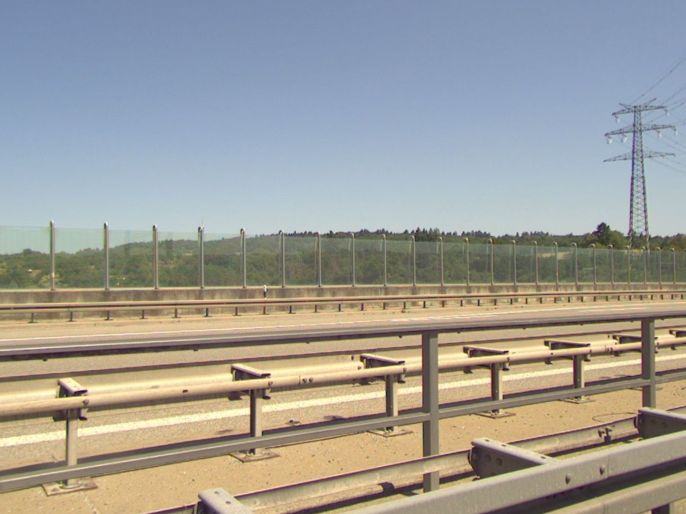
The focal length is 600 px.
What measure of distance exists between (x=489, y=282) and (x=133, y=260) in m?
33.8

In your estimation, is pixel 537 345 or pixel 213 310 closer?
pixel 537 345

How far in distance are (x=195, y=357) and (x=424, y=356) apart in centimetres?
573

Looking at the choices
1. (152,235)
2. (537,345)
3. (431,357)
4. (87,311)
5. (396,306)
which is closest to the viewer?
(431,357)

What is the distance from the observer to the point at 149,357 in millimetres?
10418

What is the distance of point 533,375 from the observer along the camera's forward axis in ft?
28.0

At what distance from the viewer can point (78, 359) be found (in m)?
10.0

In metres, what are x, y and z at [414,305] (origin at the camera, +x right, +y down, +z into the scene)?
(3.41, 2.27, 29.48)

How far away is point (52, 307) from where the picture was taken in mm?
19794

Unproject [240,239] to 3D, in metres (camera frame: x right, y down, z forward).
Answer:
(-4.50, -0.75, 25.76)

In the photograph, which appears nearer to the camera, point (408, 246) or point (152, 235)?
point (152, 235)

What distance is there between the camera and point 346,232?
29.6 meters

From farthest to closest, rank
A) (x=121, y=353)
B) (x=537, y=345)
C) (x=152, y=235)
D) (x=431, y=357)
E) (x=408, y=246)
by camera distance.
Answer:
(x=408, y=246), (x=152, y=235), (x=121, y=353), (x=537, y=345), (x=431, y=357)

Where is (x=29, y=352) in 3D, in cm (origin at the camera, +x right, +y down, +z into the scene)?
(-614, 180, 1105)

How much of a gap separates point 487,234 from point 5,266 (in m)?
25.5

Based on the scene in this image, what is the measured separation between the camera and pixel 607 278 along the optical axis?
4260 centimetres

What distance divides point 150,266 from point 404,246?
13.9 m

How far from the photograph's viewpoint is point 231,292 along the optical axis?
25.3 m

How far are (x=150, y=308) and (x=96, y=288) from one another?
7.55ft

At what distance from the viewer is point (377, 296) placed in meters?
28.8

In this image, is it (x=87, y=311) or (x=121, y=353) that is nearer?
(x=121, y=353)

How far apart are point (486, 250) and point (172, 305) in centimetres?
1929

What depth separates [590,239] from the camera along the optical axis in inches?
1638
